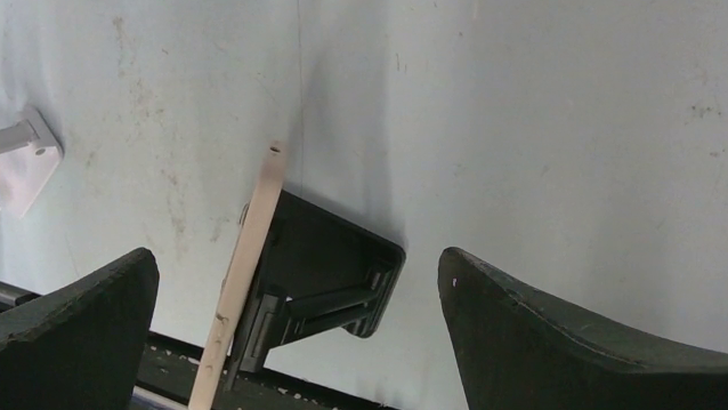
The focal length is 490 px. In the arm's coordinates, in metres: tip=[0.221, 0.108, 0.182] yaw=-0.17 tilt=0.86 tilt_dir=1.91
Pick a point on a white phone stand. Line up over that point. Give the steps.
White phone stand: at (22, 146)
Spot straight below the gripper: (440, 187)
Offset right in the picture ≈ -0.364 m
Offset up in the picture ≈ 0.021 m
Picture right, in the arm's axes = (cos(yaw), sin(yaw)) = (cos(-0.17), sin(-0.17)) = (0.986, -0.169)
Picture up, in the arm's axes = (-sin(yaw), cos(yaw)) = (0.169, 0.986)
Move = offset right × picture right + offset up × picture up = -0.364 × (0.986, -0.169) + 0.021 × (0.169, 0.986) = (-0.355, 0.082) m
Goal = tip + move = (0.221, 0.108) + (-0.355, 0.082) = (-0.134, 0.190) m
Distance to move = √((-0.355)² + 0.082²) = 0.364 m
Already lined up (within 0.02 m)? 0.364 ≥ 0.02, so no
